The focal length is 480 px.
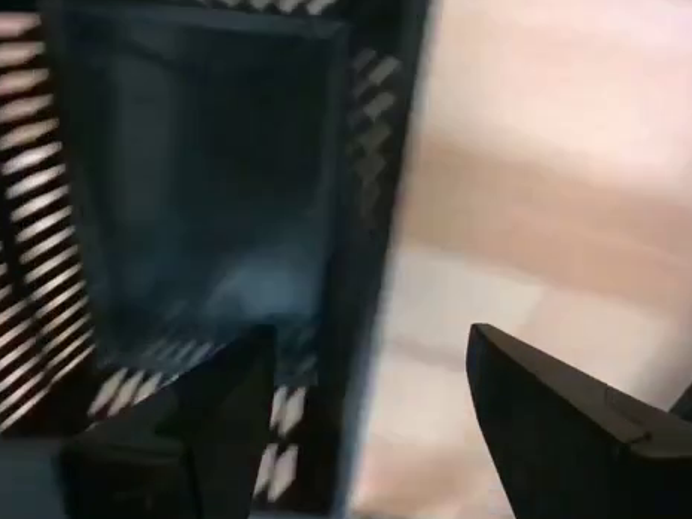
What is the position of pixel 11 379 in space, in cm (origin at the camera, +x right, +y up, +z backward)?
(-10.9, -3.9, -14.8)

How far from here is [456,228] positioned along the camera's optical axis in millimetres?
163

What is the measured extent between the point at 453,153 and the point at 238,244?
0.077 metres

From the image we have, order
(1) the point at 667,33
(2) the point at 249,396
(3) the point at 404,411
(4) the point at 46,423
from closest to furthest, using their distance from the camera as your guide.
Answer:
1. (2) the point at 249,396
2. (1) the point at 667,33
3. (4) the point at 46,423
4. (3) the point at 404,411

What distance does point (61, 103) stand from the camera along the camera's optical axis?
14.5 cm

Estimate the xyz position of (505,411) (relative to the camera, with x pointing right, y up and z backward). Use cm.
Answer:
(2.9, -2.8, -8.8)

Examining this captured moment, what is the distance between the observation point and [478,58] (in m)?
0.139

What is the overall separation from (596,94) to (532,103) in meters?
0.018

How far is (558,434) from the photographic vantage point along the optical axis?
0.237 feet

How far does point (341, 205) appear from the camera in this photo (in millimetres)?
157

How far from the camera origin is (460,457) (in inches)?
8.48

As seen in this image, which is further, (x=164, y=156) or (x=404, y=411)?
(x=404, y=411)

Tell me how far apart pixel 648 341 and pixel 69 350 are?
0.215m

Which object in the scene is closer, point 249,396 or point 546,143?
point 249,396

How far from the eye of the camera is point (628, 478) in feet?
0.192

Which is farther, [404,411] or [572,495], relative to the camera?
[404,411]

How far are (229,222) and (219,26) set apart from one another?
0.061 m

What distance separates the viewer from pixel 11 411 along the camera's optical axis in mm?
150

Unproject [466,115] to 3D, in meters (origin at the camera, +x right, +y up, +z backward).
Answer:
(0.036, 0.044, -0.146)

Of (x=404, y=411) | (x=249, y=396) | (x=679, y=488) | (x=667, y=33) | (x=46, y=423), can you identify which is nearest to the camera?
(x=679, y=488)

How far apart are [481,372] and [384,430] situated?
0.402 ft

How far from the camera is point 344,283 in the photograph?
169mm

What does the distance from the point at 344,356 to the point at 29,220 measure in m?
0.118
